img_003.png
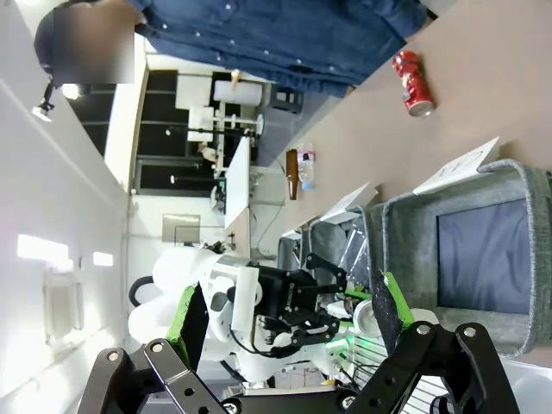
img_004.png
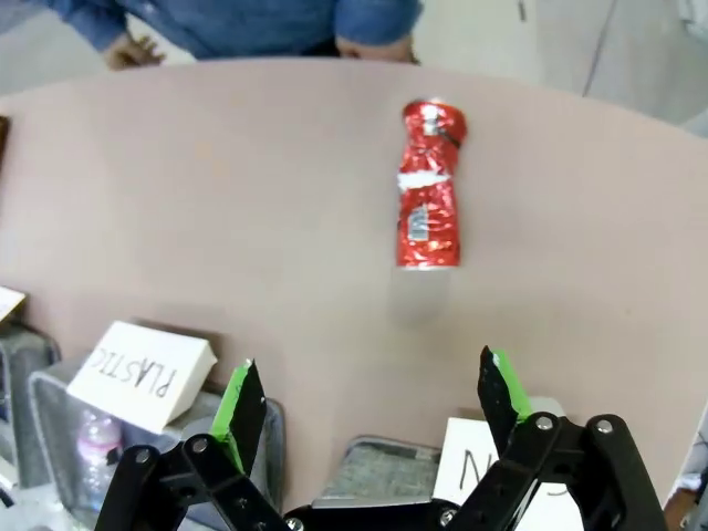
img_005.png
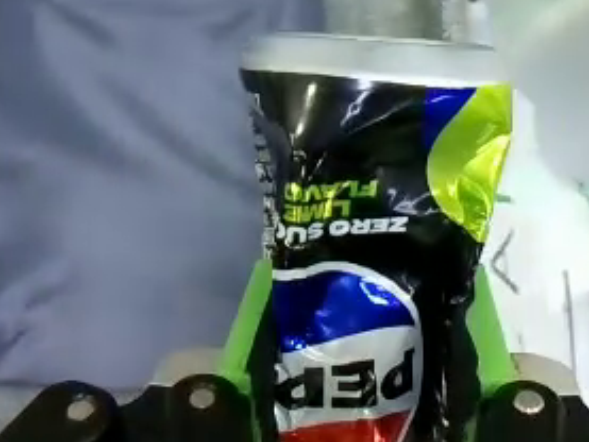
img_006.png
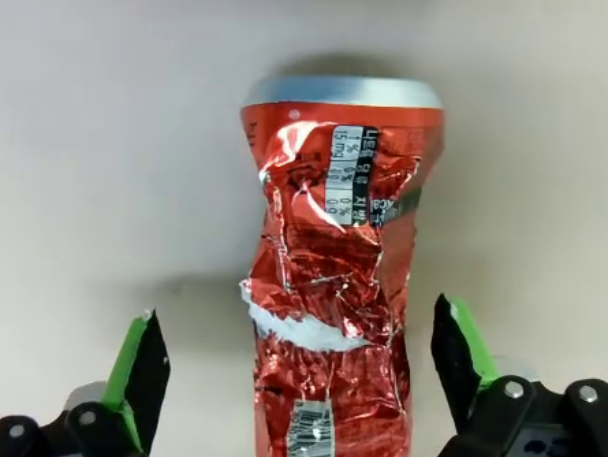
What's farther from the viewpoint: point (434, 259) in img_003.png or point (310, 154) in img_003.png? point (310, 154) in img_003.png
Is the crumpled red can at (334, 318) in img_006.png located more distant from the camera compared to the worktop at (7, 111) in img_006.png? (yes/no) No.
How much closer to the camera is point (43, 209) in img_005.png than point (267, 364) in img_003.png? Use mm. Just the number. 662
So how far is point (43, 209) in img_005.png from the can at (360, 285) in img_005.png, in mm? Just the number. 236
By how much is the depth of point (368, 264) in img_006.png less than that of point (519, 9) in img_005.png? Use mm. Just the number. 383
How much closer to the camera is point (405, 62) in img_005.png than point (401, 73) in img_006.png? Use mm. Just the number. 26
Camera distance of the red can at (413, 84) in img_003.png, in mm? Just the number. 513
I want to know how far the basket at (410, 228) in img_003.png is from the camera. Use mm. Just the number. 525
